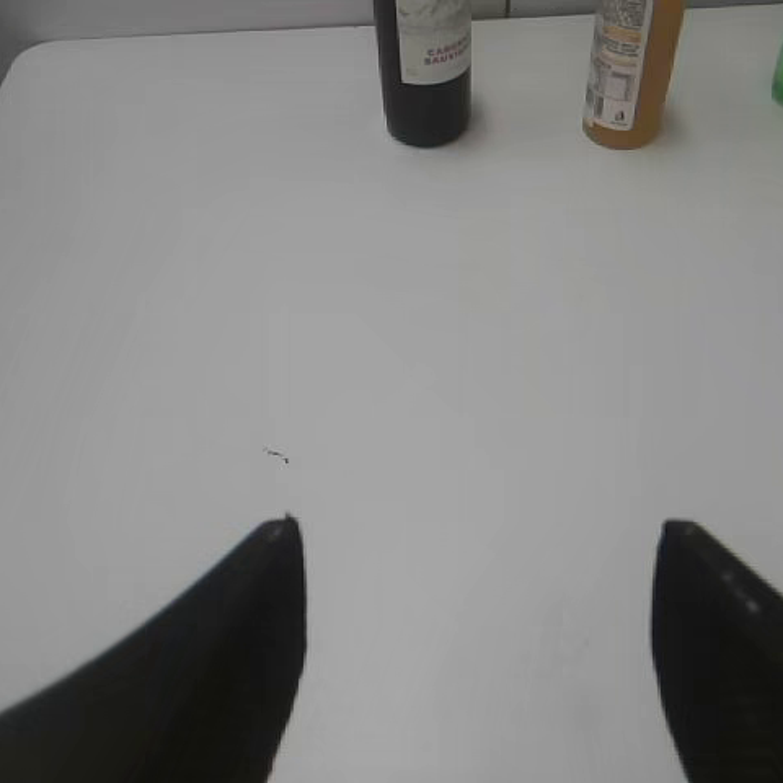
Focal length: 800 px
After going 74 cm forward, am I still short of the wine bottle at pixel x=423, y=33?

No

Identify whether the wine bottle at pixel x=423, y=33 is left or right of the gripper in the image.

Left

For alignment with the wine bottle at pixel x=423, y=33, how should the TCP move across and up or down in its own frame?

2.9 cm left / 9.2 cm up

